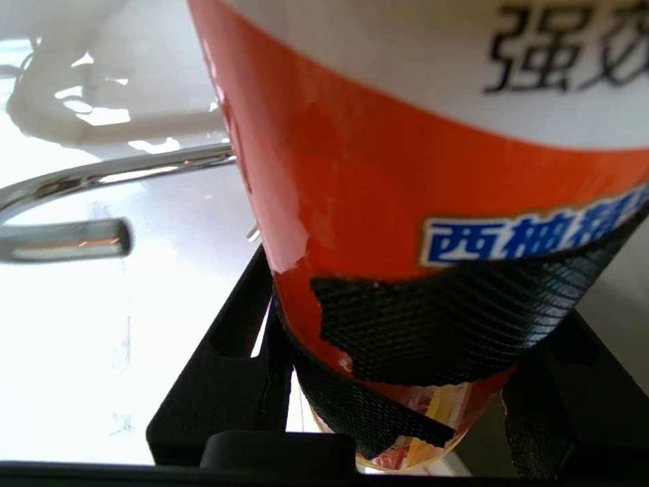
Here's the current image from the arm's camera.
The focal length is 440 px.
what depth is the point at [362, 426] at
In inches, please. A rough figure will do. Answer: In camera coordinates, the point at [362, 426] has a depth of 4in.
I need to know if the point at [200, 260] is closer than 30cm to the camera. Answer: no
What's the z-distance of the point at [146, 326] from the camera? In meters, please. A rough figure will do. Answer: Relative to the camera, the point at [146, 326] sits at a depth of 0.60m.
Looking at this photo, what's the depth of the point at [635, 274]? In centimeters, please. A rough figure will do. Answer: Seen from the camera, the point at [635, 274] lies at a depth of 41cm.
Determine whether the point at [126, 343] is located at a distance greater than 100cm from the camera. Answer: no
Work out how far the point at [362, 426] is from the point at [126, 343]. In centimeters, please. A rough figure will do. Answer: The actual distance between the point at [362, 426] and the point at [126, 343] is close to 58cm.
